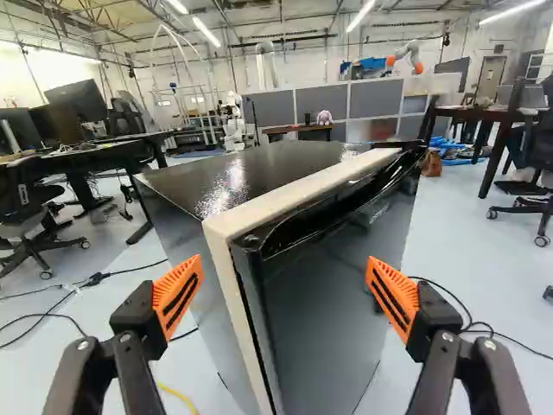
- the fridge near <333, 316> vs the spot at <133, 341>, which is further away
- The fridge near <333, 316>
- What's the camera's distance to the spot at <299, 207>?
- About 22.1 centimetres
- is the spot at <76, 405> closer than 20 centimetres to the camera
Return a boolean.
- True
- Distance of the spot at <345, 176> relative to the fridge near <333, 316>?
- About 20.8 centimetres
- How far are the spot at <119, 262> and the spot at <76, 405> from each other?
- About 185.5 centimetres
